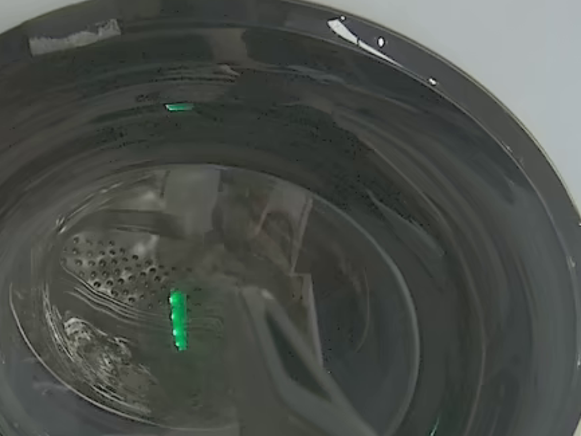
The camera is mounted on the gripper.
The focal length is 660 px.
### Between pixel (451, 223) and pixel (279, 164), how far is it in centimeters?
10.0cm

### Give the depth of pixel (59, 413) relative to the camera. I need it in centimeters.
49.5cm

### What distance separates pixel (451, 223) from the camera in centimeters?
40.1cm

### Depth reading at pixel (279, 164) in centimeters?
38.7cm

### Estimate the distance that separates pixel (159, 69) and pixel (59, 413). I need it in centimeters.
29.9cm

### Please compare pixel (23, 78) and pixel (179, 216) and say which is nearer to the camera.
Pixel (23, 78)

